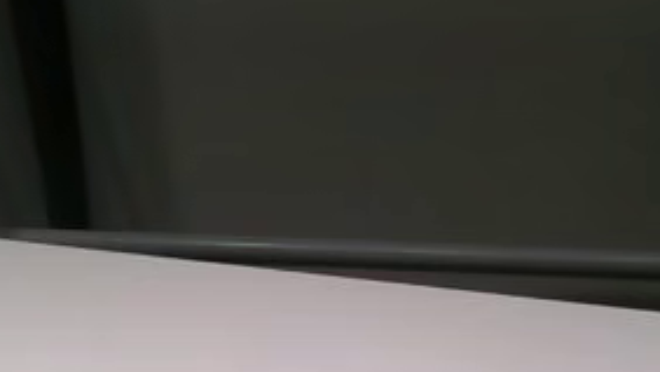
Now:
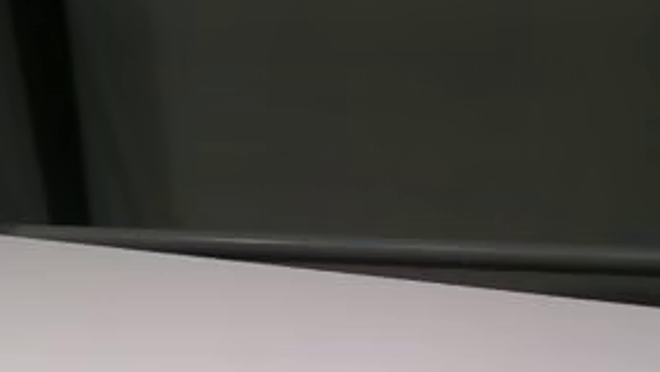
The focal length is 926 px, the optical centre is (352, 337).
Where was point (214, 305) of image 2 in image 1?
[214, 308]
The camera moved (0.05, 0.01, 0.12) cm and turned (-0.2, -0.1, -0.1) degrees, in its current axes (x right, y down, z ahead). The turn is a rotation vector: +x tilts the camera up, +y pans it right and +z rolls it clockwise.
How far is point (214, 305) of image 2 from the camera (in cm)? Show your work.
In image 1: (214, 308)
Lens distortion: small
With the camera's turn undone = (214, 308) rotated by (0.2, 0.1, 0.1) degrees = (216, 305)
Disparity in x = 216 − 214 = 2 px, too small to triangulate
Estimated depth ≈ 45.0 cm
